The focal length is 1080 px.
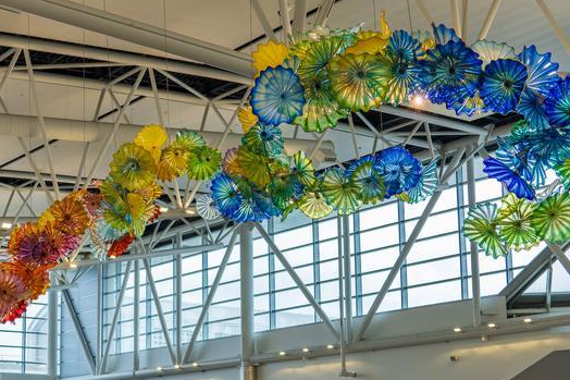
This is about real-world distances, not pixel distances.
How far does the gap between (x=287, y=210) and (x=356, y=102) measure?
2.03 meters

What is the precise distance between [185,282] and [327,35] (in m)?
38.2

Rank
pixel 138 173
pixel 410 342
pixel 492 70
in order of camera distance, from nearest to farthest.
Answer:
1. pixel 492 70
2. pixel 138 173
3. pixel 410 342

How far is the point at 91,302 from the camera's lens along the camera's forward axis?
2141 inches

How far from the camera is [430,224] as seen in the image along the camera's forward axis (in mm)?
37392

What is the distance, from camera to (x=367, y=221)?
39.8m

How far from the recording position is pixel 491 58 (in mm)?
11515

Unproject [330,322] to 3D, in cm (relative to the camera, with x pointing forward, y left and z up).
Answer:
(3787, -160, -469)

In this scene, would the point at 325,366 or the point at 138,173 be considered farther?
the point at 325,366

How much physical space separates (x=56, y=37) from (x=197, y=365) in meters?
25.0

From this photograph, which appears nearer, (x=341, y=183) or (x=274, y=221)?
(x=341, y=183)

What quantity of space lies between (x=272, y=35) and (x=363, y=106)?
10.1ft

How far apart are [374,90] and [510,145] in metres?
1.45

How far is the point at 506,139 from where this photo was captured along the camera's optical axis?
1029cm

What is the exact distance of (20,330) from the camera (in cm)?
5542

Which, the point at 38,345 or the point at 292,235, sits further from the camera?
the point at 38,345

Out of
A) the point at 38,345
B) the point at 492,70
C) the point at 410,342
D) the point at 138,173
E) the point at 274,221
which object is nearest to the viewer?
the point at 492,70

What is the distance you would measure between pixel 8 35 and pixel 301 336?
21.6 m

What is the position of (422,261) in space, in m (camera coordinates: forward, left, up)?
(37.37, -4.79, -2.50)

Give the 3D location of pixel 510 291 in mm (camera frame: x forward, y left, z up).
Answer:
(33546, -7071, -3170)

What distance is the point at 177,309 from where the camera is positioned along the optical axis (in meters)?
47.8

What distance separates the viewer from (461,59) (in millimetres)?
10611

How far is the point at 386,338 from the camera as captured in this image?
36755 mm
